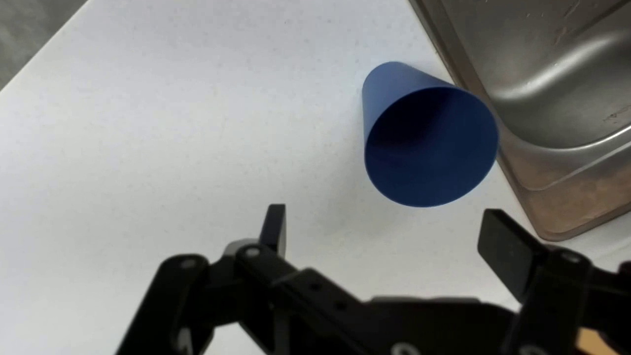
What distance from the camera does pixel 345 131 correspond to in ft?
1.292

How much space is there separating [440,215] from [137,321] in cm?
41.4

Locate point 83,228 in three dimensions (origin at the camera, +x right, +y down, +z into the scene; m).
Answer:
(-0.296, 0.062, 0.457)

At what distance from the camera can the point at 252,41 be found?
13.75 inches

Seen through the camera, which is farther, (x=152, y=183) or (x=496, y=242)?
(x=152, y=183)

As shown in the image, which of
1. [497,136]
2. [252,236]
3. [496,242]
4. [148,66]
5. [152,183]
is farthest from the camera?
[252,236]

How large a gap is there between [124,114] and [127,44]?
0.242 ft

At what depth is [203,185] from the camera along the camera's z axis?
42.7 cm

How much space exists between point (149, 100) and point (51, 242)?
9.92 inches

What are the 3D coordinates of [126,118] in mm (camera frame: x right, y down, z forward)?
(-204, -65, 387)

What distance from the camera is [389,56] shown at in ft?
1.166

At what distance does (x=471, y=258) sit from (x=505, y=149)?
155 mm

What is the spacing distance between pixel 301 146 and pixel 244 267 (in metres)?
0.301

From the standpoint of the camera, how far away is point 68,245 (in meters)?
0.469

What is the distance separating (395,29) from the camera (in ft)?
1.127

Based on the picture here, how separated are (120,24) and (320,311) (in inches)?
14.43

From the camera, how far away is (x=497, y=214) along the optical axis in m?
0.146

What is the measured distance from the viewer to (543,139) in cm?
45.2

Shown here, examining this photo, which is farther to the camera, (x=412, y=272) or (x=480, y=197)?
(x=412, y=272)

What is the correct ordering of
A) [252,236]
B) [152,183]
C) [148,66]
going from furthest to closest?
[252,236] > [152,183] > [148,66]

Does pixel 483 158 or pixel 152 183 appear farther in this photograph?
pixel 152 183

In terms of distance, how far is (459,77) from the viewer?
14.88 inches

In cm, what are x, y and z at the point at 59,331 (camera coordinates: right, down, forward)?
(-39.1, 23.1, 55.0)
